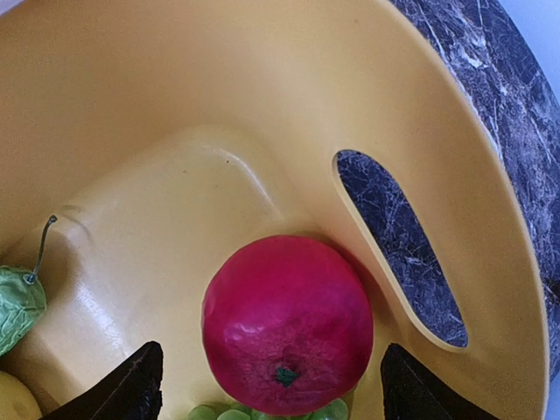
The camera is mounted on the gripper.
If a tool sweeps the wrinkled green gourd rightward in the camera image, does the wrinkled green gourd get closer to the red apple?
yes
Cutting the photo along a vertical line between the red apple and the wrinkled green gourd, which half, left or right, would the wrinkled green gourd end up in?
left
